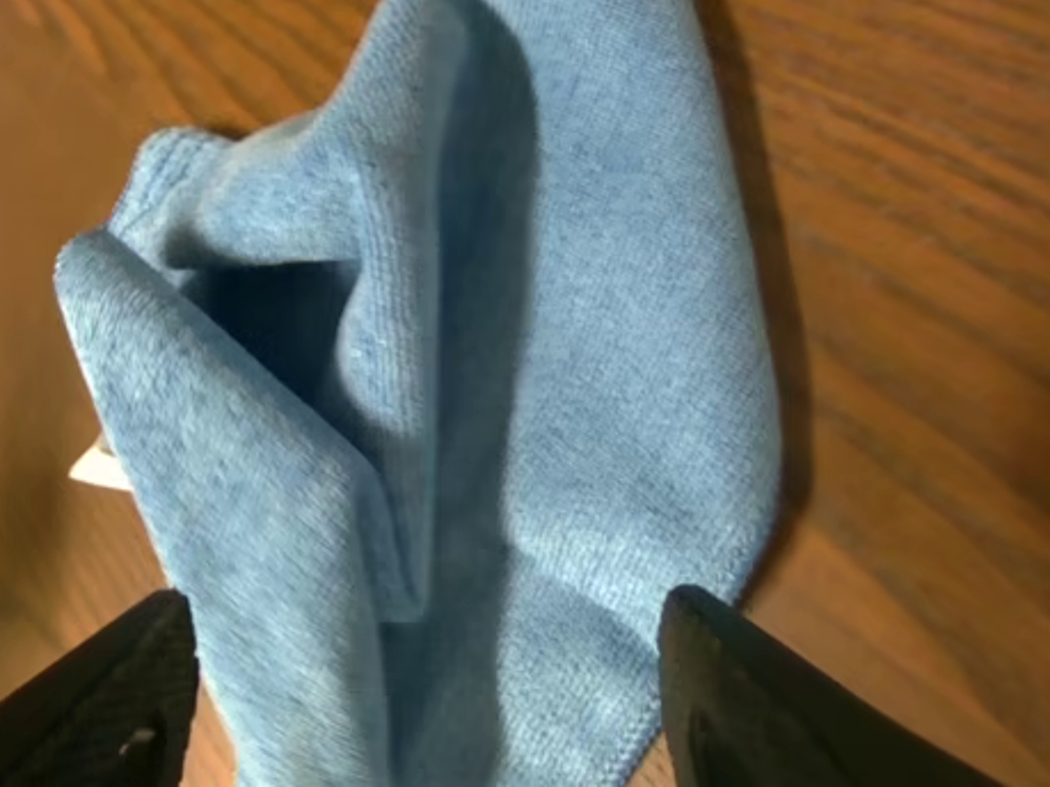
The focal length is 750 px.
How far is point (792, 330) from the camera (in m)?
0.159
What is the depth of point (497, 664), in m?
0.185
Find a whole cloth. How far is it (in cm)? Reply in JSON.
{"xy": [410, 296], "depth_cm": 17.3}
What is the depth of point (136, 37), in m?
0.291
